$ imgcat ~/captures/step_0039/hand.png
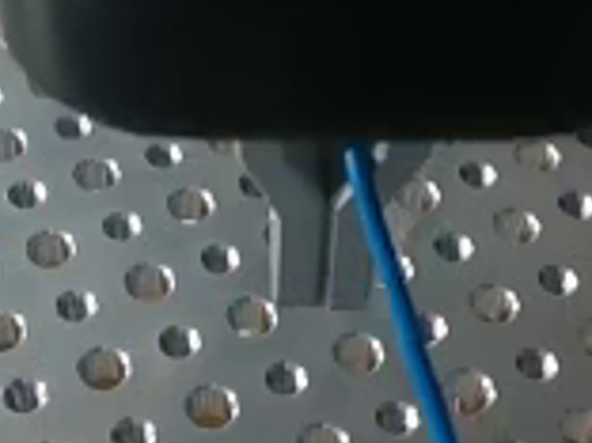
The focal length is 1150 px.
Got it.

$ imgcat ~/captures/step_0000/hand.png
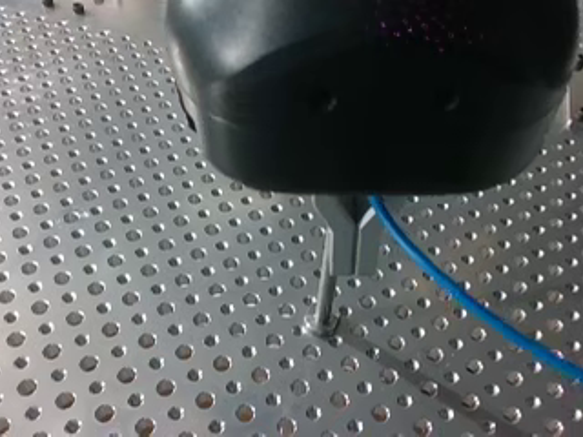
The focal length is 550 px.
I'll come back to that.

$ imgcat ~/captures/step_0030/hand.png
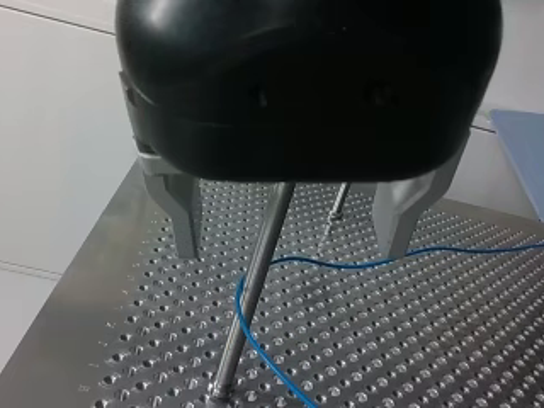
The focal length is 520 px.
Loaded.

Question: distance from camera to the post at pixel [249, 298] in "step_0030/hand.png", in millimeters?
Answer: 299

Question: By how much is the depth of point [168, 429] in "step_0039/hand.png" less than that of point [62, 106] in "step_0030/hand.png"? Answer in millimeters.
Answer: 1001

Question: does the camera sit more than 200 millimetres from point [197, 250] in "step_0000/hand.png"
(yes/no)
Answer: Yes.

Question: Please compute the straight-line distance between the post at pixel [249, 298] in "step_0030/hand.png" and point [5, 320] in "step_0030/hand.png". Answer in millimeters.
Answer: 1148

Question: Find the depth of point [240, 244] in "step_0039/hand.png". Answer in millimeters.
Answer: 217

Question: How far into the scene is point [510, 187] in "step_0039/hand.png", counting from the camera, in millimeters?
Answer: 232

